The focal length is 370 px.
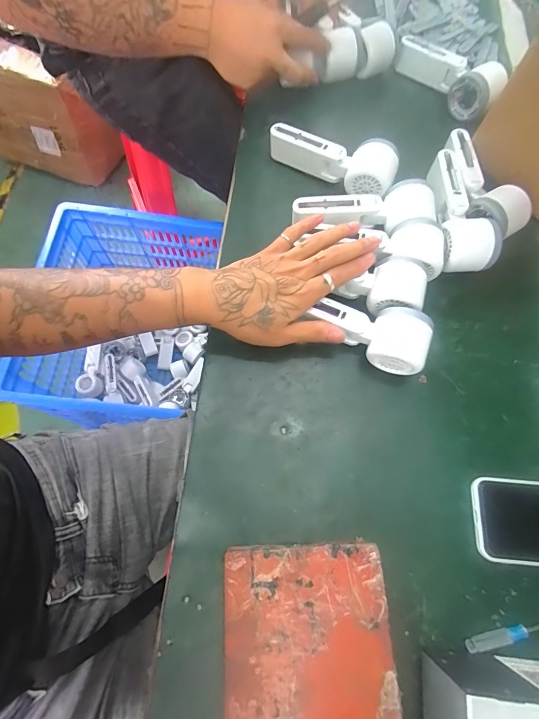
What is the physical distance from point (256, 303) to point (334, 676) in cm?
30.8

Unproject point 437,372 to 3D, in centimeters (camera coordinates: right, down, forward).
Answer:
(18.6, 1.5, 40.7)

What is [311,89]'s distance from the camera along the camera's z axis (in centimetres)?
56.0

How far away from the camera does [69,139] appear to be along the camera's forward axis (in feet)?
4.050

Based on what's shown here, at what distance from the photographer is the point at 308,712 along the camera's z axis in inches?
10.63

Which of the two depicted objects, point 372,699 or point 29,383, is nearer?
point 372,699

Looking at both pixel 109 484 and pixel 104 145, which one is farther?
pixel 104 145

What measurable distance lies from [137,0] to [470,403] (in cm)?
60.1

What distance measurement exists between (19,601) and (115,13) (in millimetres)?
640

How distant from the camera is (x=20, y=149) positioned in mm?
1316

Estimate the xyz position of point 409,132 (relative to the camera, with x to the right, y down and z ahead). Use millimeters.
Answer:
(224, -361, 584)

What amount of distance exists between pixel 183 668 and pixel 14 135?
5.225ft

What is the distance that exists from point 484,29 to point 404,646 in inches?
34.61

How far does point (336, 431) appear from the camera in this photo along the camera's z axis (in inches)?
14.99

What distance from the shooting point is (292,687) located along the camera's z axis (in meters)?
0.275

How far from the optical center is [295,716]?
269mm

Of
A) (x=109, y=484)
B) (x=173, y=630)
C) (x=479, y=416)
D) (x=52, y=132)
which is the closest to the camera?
(x=173, y=630)

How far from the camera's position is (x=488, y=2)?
2.097 ft

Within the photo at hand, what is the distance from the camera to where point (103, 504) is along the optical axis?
46.4 centimetres

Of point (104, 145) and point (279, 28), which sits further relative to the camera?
point (104, 145)

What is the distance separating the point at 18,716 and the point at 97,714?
7.9cm

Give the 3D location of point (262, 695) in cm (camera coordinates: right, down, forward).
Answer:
(-0.5, 25.0, 27.3)

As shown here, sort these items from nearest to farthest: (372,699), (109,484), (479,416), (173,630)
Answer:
1. (372,699)
2. (173,630)
3. (479,416)
4. (109,484)
